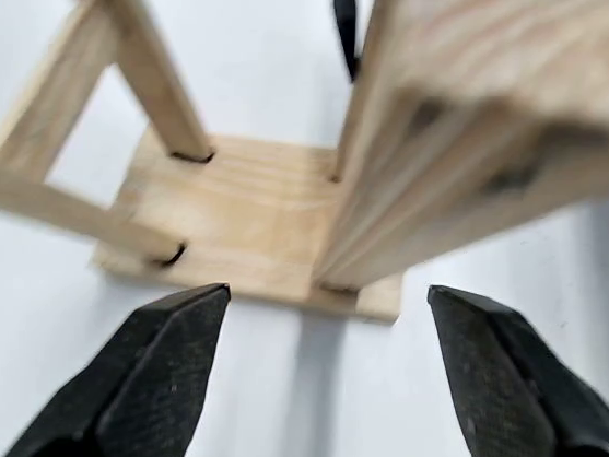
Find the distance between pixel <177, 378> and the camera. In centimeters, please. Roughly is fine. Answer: 7 cm
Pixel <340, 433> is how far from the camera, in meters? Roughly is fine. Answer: 0.21 m
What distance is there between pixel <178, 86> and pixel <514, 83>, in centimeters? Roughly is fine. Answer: 23 cm
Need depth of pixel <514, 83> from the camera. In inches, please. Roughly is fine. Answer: 2 in
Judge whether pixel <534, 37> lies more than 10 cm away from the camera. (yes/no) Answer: no
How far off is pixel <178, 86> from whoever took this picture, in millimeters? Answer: 237 mm
